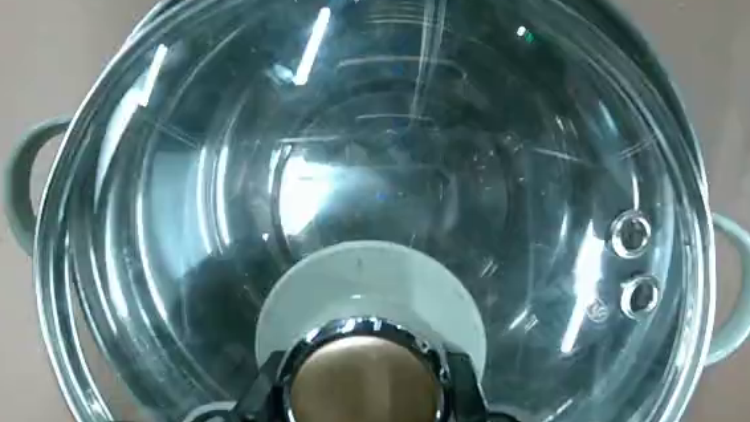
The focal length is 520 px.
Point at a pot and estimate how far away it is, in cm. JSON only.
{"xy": [402, 76], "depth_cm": 22.8}
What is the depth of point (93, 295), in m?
0.199
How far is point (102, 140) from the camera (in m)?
0.185
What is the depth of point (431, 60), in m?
0.221
